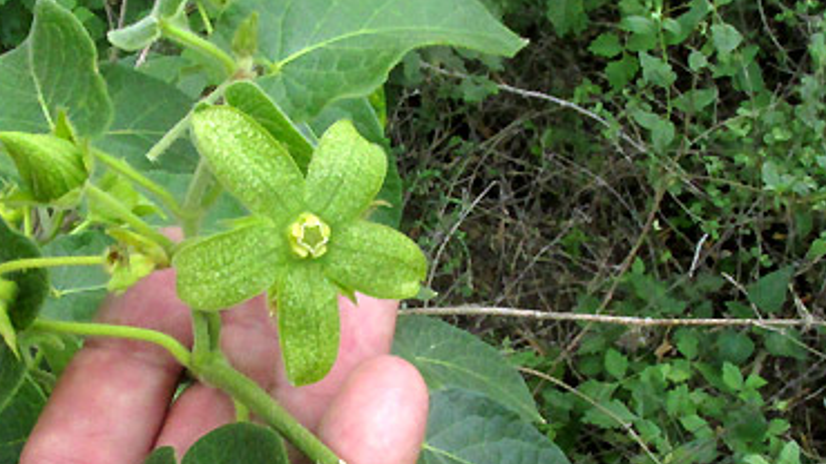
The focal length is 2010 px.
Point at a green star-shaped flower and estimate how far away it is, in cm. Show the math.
Pixel: (295, 235)
Edge pixels: (228, 108), (335, 358)
Span in the image = sqrt((335 - 228)^2 + (358 - 108)^2) = 272 px
True span: about 4.6 cm
Distance = focal length * true span / span in the image = 2010 * 4.6 / 272 = 34.0 cm
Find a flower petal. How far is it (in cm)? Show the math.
Pixel: (306, 320)
Edge pixels: (300, 262), (311, 380)
Span in the image = sqrt((311 - 300)^2 + (380 - 262)^2) = 119 px
True span: about 2.0 cm
Distance = focal length * true span / span in the image = 2010 * 2.0 / 119 = 33.8 cm
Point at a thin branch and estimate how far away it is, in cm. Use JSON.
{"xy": [635, 320], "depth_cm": 58.3}
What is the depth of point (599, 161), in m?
0.714
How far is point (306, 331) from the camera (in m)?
0.343
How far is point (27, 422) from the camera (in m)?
0.444
